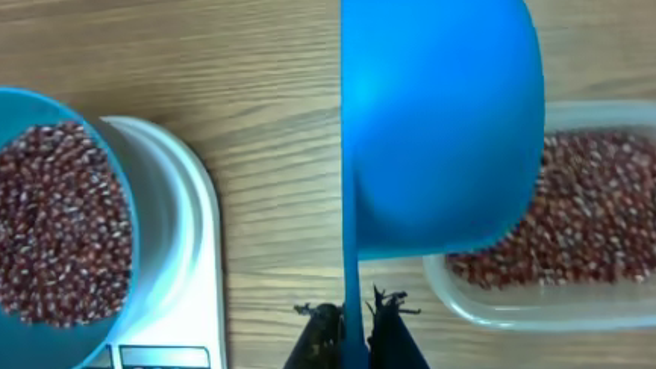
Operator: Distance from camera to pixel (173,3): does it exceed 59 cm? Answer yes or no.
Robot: no
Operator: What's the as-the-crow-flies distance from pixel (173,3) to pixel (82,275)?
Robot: 20.0 cm
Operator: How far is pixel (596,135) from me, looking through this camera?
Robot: 27.6 cm
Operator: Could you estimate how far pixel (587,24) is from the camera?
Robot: 30.5 cm
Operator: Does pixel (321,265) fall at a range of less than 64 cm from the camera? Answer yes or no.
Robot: yes
